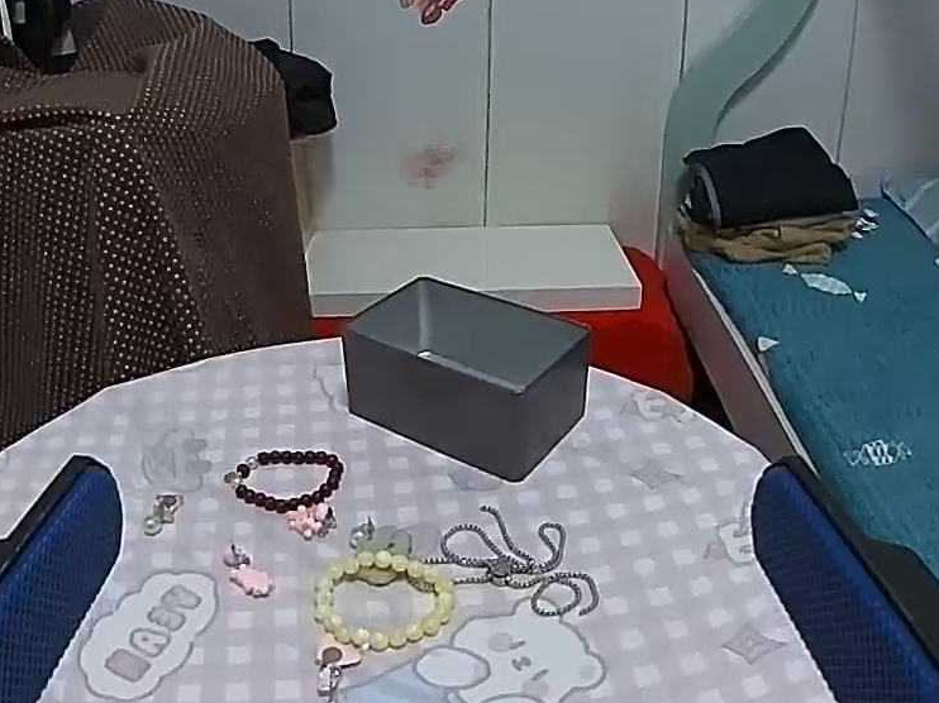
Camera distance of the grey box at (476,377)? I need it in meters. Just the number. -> 0.458
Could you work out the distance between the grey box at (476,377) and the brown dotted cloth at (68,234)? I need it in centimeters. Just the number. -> 61.2
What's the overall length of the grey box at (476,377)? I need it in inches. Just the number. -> 6.6
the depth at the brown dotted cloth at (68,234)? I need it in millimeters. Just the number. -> 854
